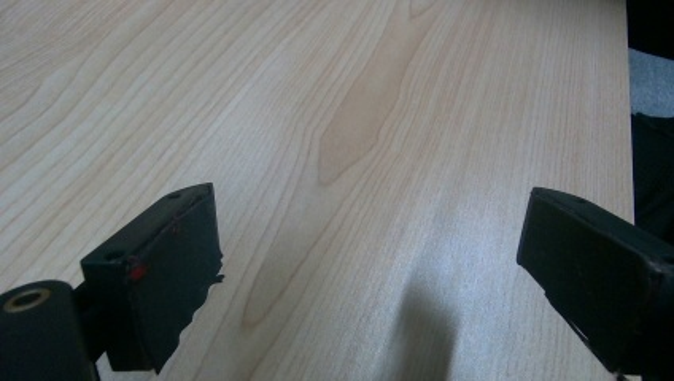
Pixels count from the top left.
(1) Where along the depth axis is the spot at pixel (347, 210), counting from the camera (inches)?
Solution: 5.3 in.
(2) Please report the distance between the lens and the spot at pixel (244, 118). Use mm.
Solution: 152 mm.
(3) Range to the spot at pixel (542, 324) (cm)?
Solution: 12.0 cm.
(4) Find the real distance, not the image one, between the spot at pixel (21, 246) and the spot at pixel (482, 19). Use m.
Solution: 0.248 m.
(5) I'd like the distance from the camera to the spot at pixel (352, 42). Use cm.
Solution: 18.5 cm.
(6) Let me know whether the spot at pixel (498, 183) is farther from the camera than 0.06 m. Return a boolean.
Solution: True
